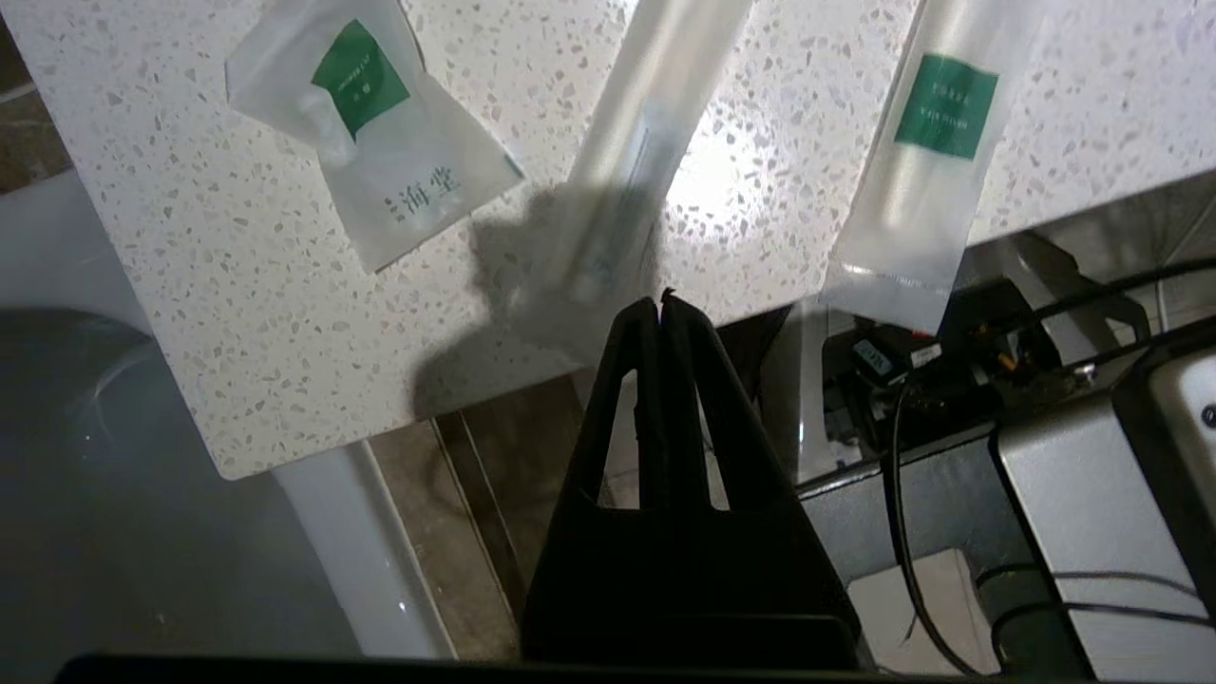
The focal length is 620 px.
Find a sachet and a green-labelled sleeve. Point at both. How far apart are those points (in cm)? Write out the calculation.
Sachet: at (381, 143), depth ≈ 20.0 cm
Green-labelled sleeve: at (918, 161), depth ≈ 20.5 cm
Gap in the image plane ≈ 17.7 cm
Depth gap = 20.5 − 20.0 = 0.5 cm
Total distance = √(gap in the image plane² + depth gap²) = √(17.7² + 0.5²) = 17.7 cm
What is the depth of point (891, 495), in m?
0.282
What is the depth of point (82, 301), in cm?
49.3
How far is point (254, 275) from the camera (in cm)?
23.9
